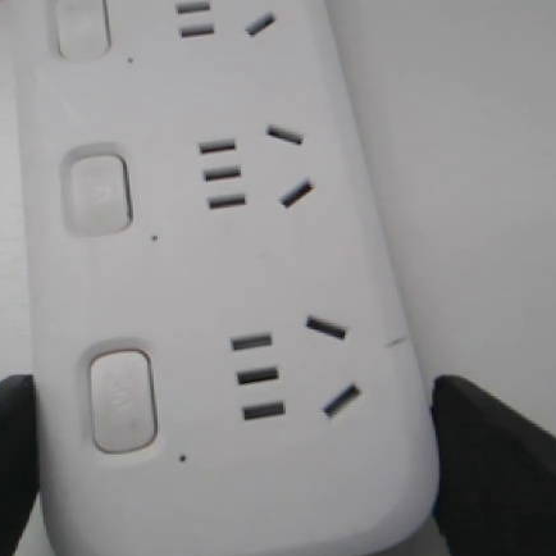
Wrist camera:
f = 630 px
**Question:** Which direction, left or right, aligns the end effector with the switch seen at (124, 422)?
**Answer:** I'd say left.

